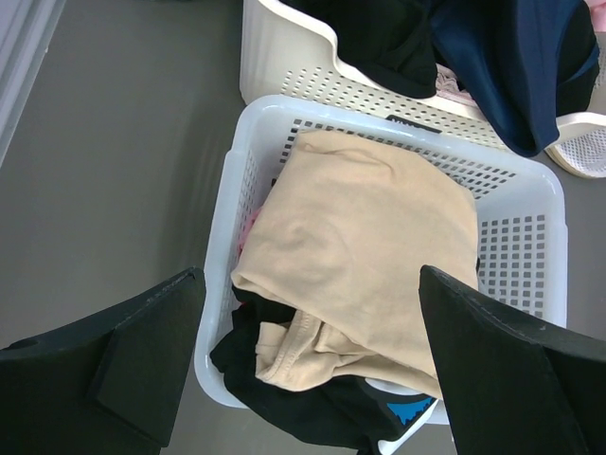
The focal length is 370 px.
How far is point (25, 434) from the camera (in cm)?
6.2
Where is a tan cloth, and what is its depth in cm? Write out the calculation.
Pixel: (358, 212)
Edges: (320, 383), (398, 148)
Size in the image = √((398 - 320)² + (383 - 148)²) = 248 px
True size ≈ 21.9 cm
Distance = focal length × true size / size in the image = 370 × 21.9 / 248 = 32.7 cm
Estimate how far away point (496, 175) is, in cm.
39.9
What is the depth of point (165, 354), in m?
0.110
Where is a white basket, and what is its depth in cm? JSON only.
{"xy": [518, 193], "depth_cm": 41.3}
